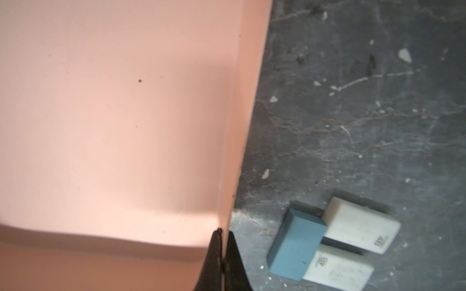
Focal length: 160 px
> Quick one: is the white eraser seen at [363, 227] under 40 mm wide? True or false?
true
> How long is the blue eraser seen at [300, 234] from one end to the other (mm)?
46
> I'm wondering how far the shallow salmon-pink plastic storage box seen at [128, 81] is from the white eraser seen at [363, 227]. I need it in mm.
172
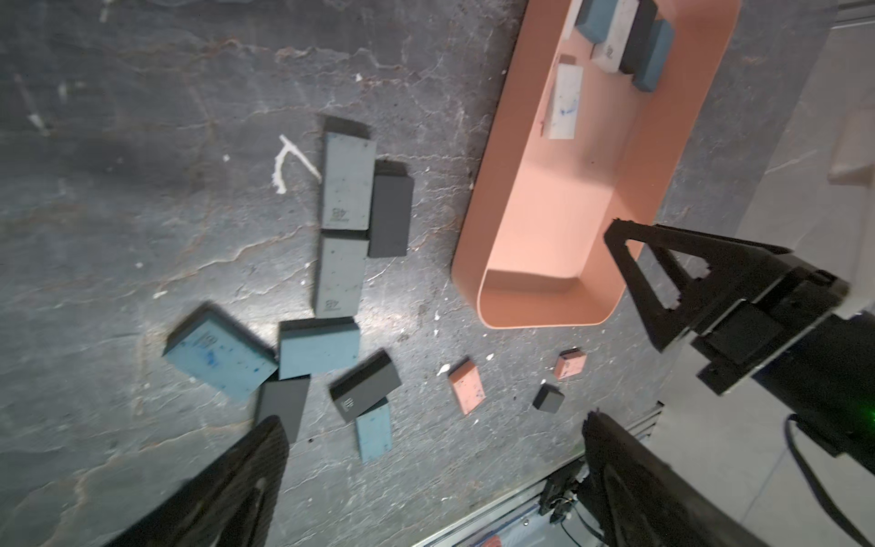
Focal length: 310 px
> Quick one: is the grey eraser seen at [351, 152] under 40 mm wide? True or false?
true
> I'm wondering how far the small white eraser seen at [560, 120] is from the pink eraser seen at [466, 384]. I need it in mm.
205
